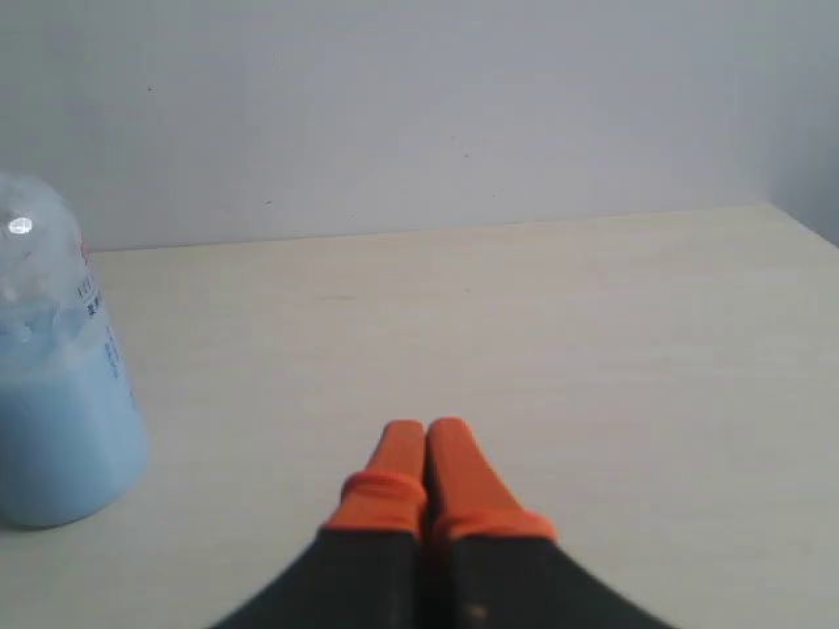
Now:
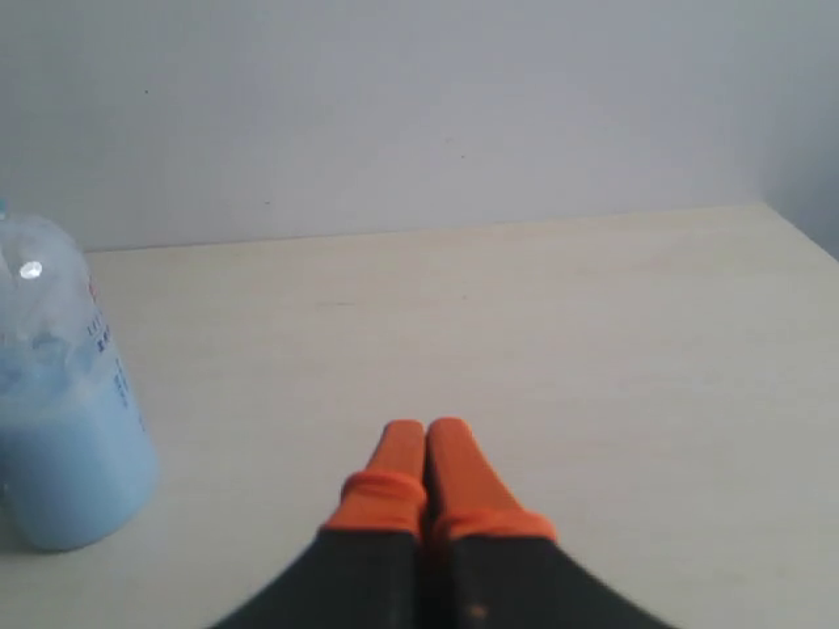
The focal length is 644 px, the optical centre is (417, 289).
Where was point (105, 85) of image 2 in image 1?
[109, 82]
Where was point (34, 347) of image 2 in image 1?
[20, 305]
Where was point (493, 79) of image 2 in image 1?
[494, 75]
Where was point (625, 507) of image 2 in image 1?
[631, 486]
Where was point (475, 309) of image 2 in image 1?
[476, 302]
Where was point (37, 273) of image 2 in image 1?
[26, 229]
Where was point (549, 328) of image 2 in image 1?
[552, 318]
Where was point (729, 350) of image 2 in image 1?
[737, 338]
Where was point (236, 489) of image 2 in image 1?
[228, 470]
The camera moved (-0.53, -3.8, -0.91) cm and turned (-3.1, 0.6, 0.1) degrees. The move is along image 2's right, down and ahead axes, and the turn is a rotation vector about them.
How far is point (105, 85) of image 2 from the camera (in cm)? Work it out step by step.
Match in image 1: (109, 82)
Lens distortion: small
With the camera's turn undone = (109, 82) rotated by (3.1, -0.6, -0.1) degrees = (94, 42)
Shift in y = 42 - 85 = -43 px
Pixels from centre = 42 - 289 = -247 px
Depth = (focal length · move down - pixels from centre · move ahead) / shift = (644 · (-3.8) - (-247) · (-0.91)) / (-43) = (-2447.2 - 224.77) / (-43) = -2671.97 / (-43) = 62.1 cm
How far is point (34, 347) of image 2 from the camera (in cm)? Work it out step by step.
Match in image 1: (20, 305)
Lens distortion: small
With the camera's turn undone = (20, 305) rotated by (3.1, -0.6, -0.1) degrees = (11, 271)
Shift in y = 271 - 347 = -76 px
Pixels from centre = 271 - 289 = -18 px
Depth = (focal length · move down - pixels from centre · move ahead) / shift = (644 · (-3.8) - (-18) · (-0.91)) / (-76) = (-2447.2 - 16.38) / (-76) = -2463.58 / (-76) = 32.4 cm
